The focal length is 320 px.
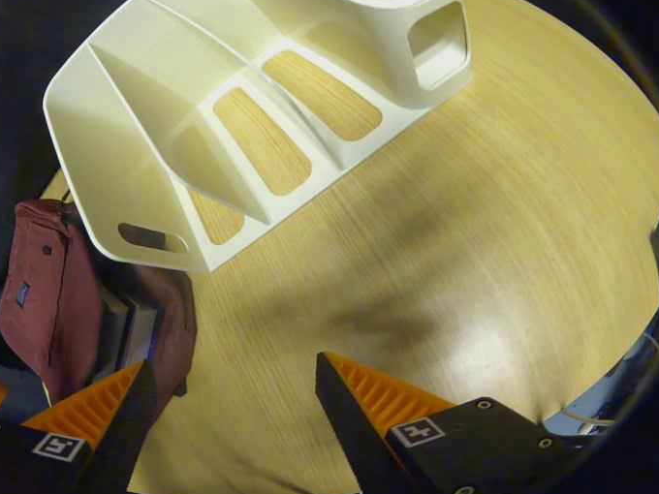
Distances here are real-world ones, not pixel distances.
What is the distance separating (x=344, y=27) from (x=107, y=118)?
26.6 cm

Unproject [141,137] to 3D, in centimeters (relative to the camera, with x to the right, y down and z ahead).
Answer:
(-21.1, -15.1, 29.6)

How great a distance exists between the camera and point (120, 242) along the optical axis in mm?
197

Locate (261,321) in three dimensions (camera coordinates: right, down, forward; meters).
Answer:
(-0.058, 0.076, 0.269)

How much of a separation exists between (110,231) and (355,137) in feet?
0.747

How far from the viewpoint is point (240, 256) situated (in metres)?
0.282

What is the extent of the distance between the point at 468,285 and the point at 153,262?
25.6 cm

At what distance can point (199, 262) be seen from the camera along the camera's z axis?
28.1cm

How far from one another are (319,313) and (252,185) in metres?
0.150

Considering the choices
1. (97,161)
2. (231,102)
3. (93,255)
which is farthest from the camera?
(231,102)

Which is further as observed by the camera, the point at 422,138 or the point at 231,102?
the point at 231,102

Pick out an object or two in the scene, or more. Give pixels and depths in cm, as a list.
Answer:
- bookshelf [219, 75]: 29.8 cm

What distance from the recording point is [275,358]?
260 mm

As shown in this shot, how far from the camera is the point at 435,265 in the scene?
240mm

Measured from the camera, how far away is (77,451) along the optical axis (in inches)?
1.83

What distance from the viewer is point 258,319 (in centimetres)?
26.9

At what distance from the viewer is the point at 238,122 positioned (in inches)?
11.92

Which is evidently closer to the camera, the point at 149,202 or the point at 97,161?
the point at 97,161
